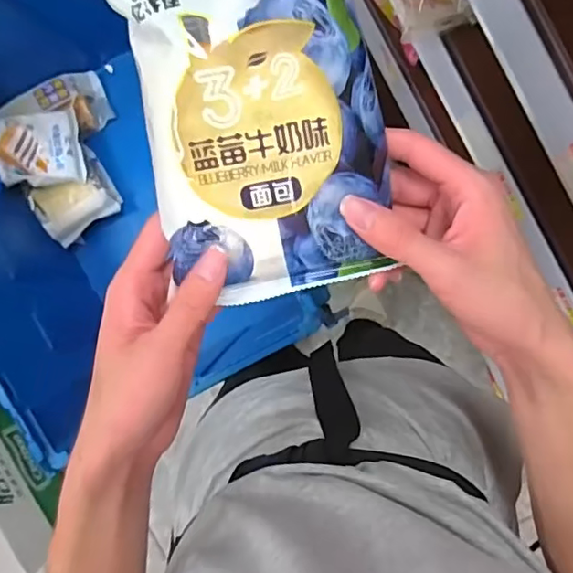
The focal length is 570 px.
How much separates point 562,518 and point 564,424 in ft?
0.21

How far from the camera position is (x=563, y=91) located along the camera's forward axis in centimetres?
43.2

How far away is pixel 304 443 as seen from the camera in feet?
1.50

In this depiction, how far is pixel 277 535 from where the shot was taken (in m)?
0.35

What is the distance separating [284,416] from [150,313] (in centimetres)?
21.8

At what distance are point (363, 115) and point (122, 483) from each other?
240 millimetres

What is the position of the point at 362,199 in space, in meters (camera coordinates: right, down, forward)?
(0.040, -0.045, 0.295)

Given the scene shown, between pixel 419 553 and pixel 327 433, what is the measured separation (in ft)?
0.47

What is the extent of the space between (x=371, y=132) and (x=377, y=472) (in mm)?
232

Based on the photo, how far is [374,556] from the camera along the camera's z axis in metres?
0.32

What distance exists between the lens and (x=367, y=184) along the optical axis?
29.6 centimetres

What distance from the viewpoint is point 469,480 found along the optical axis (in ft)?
1.40

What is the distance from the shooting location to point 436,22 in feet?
1.99

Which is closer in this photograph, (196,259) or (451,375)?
(196,259)

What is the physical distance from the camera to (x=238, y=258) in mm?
299

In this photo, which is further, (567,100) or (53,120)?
(53,120)

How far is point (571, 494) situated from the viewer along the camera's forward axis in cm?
33.5

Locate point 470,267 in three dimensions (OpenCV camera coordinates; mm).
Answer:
(96, -10, 289)

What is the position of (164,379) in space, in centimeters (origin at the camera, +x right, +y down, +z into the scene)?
(-6.3, 4.9, 30.1)

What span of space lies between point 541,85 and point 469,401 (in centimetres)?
27.6

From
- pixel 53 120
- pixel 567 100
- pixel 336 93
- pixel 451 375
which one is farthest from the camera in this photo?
pixel 53 120

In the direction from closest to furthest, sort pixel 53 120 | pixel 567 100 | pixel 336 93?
pixel 336 93 → pixel 567 100 → pixel 53 120
